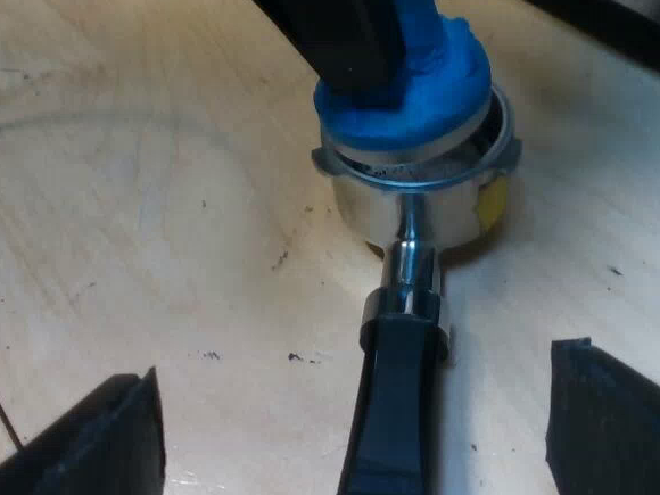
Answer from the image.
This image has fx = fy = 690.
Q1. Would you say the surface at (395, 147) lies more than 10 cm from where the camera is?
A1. Yes.

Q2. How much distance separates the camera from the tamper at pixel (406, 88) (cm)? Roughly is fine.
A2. About 18 cm from the camera.

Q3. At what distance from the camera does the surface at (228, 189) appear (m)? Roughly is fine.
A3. Roughly 0.26 m.

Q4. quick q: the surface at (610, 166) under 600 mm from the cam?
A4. Yes.

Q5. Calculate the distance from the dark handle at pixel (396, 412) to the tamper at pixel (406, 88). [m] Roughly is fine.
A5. It's about 0.08 m.

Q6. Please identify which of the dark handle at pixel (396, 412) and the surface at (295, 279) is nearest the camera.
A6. Looks like the dark handle at pixel (396, 412).

